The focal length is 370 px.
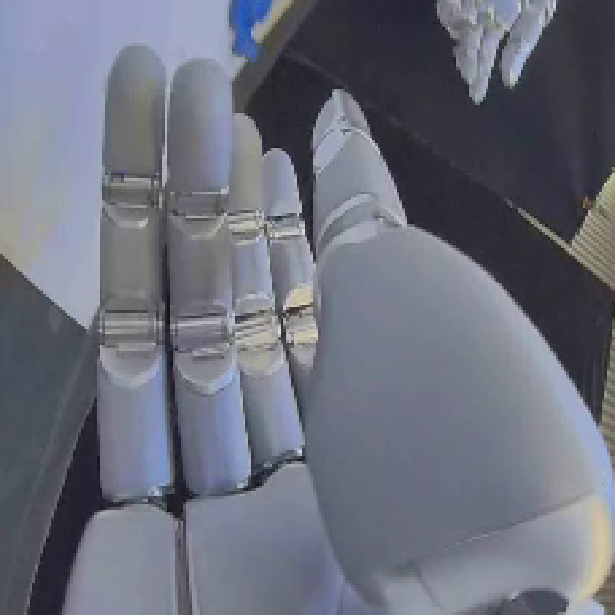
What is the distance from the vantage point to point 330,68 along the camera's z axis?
2.969 feet

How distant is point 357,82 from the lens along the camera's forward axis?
901 mm

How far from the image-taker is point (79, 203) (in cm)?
19.5

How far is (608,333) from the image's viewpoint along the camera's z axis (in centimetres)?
100.4

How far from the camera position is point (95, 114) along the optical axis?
0.564ft

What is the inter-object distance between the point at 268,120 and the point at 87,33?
0.769 m

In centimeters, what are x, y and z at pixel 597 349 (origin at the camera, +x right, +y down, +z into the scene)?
(97.4, 15.1, 99.3)

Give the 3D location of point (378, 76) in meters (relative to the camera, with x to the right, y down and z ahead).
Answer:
(0.179, -0.489, 0.872)

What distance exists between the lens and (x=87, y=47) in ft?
0.460

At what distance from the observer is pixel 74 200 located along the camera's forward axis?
189 millimetres

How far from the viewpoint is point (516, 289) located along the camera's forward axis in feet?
3.202

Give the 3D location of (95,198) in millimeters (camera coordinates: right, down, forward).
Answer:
(-136, -50, 210)

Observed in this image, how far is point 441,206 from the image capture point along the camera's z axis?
38.38 inches
